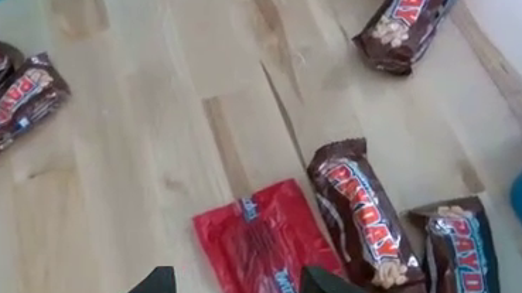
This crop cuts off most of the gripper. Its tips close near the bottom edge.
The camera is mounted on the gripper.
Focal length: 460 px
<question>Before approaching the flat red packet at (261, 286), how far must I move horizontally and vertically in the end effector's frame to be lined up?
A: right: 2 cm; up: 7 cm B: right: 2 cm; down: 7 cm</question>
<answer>B: right: 2 cm; down: 7 cm</answer>
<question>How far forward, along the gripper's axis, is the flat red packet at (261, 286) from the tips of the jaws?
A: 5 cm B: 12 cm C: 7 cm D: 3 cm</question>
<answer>B: 12 cm</answer>
